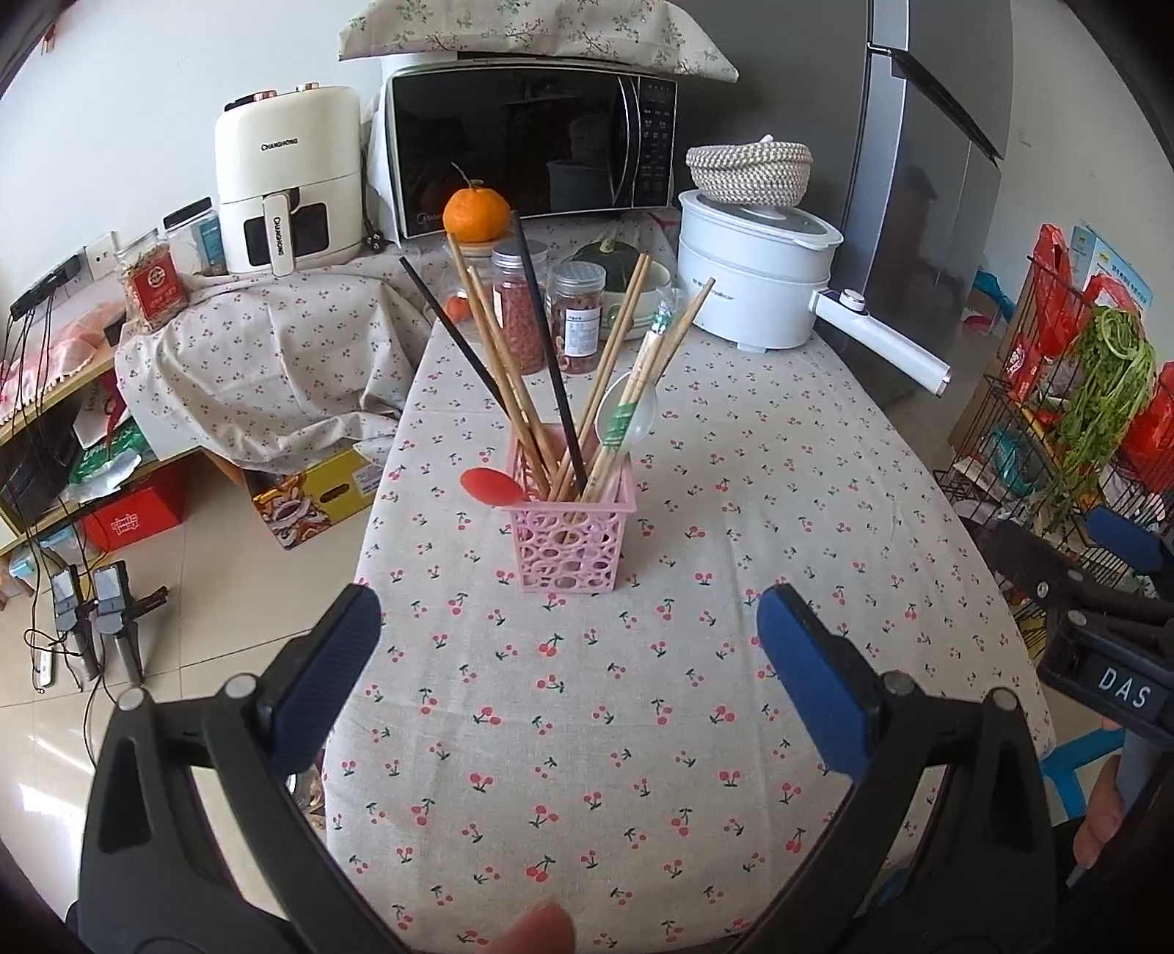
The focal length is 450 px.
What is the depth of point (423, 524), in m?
0.36
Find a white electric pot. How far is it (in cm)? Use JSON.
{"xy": [764, 256], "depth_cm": 45.9}
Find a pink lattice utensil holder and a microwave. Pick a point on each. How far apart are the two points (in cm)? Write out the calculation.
Pink lattice utensil holder: pixel (564, 544), depth ~ 27.6 cm
Microwave: pixel (564, 137), depth ~ 53.3 cm
Gap in the image plane ~ 52.1 cm
Depth gap = 53.3 - 27.6 = 25.7 cm
Straight-line distance = sqrt(gap in the image plane**2 + depth gap**2) = sqrt(52.1**2 + 25.7**2) = 58.1 cm
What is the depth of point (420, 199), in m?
0.51
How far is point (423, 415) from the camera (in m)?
0.45
